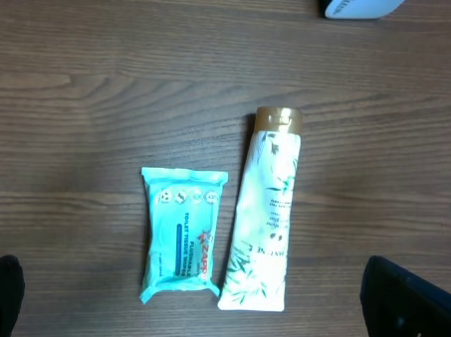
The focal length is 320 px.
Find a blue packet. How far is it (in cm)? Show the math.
Pixel: (183, 190)
Edge pixels: (183, 290), (184, 169)
Span in the image = √((184 − 183)² + (290 − 169)²) = 121 px
Physical span ≈ 11.7 cm
Distance = focal length × physical span / span in the image = 320 × 11.7 / 121 = 30.9 cm
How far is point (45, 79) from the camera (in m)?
0.334
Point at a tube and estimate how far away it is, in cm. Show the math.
Pixel: (257, 266)
Edge pixels: (250, 309), (271, 107)
Span in the image = √((271 − 250)² + (309 − 107)²) = 203 px
Physical span ≈ 20.6 cm
Distance = focal length × physical span / span in the image = 320 × 20.6 / 203 = 32.5 cm
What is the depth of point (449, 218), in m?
0.388
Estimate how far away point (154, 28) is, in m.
0.356
